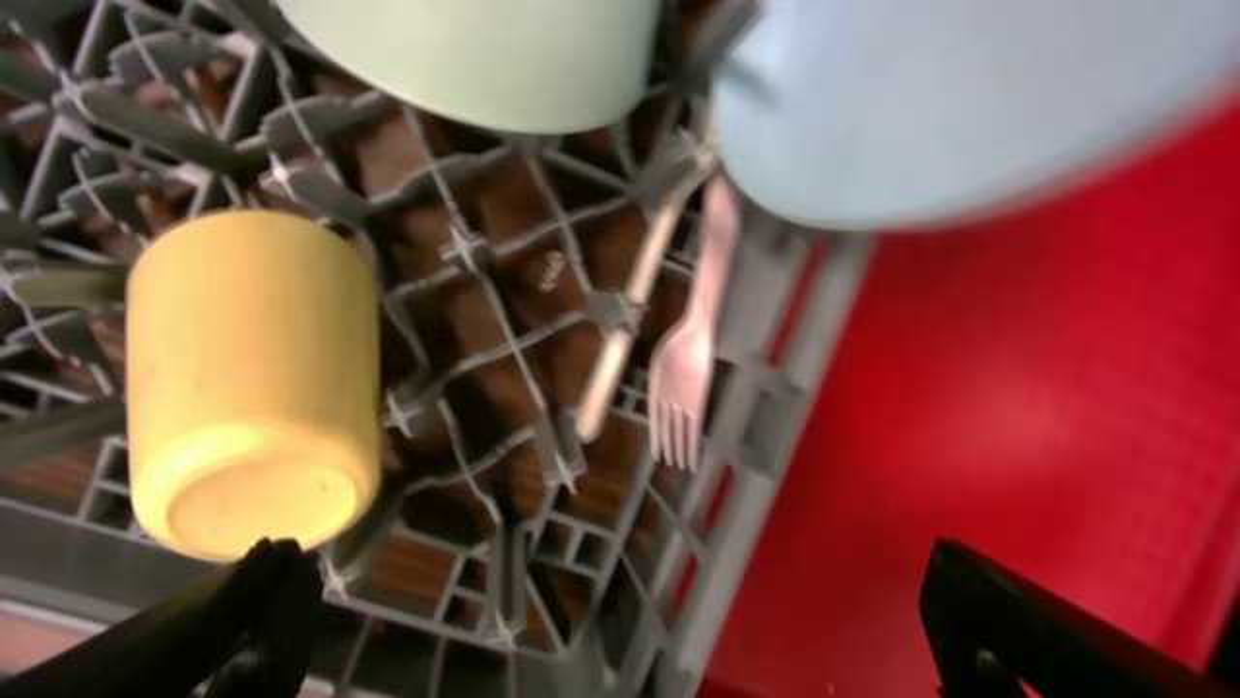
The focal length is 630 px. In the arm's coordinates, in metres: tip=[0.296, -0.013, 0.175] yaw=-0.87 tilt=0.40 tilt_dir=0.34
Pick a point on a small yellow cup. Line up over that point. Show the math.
Small yellow cup: pixel (252, 398)
Spot straight below the gripper: (556, 390)
Offset right in the picture: about -0.079 m
Offset up in the picture: about 0.016 m
Picture right, in the arm's axes = (cos(yaw), sin(yaw)) = (cos(-0.87), sin(-0.87)) = (0.645, -0.764)
Picture up, in the arm's axes = (-sin(yaw), cos(yaw)) = (0.764, 0.645)
Move = offset right * picture right + offset up * picture up = -0.079 * (0.645, -0.764) + 0.016 * (0.764, 0.645) = (-0.039, 0.071) m
New position = tip + move = (0.296, -0.013) + (-0.039, 0.071) = (0.257, 0.058) m
Length of the move = sqrt((-0.039)^2 + 0.071^2) = 0.081 m
Already lined up (within 0.02 m)? 0.081 >= 0.02, so no
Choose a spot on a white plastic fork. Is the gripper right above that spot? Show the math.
White plastic fork: pixel (682, 369)
Spot straight below the gripper: (556, 390)
Offset right in the picture: about 0.046 m
Offset up in the picture: about 0.014 m
Picture right, in the arm's axes = (cos(yaw), sin(yaw)) = (cos(-0.87), sin(-0.87)) = (0.645, -0.764)
Picture up, in the arm's axes = (-sin(yaw), cos(yaw)) = (0.764, 0.645)
Move = offset right * picture right + offset up * picture up = 0.046 * (0.645, -0.764) + 0.014 * (0.764, 0.645) = (0.040, -0.026) m
New position = tip + move = (0.296, -0.013) + (0.040, -0.026) = (0.336, -0.039) m
Length of the move = sqrt(0.040^2 + (-0.026)^2) = 0.048 m
Lined up (within 0.02 m)? 0.048 >= 0.02, so no
